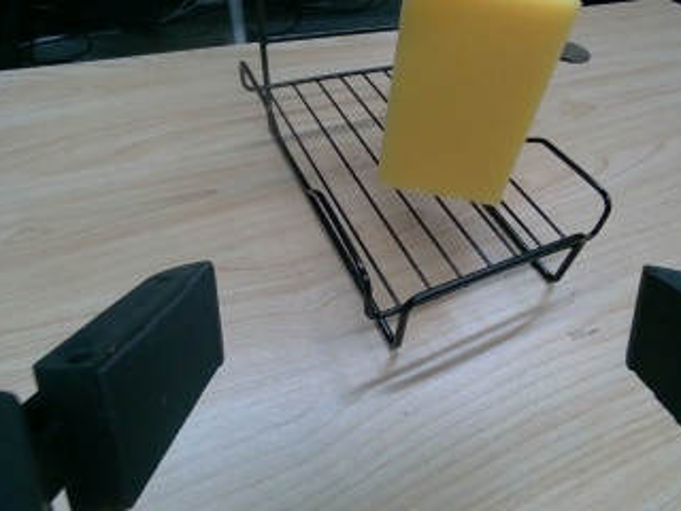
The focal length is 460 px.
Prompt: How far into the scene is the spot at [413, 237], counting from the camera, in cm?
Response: About 28.0 centimetres.

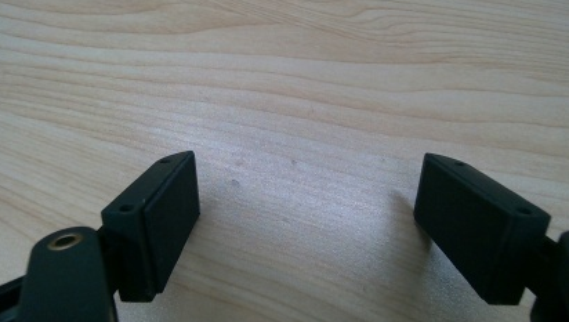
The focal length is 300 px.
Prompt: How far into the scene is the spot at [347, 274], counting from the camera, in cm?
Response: About 12.8 centimetres.

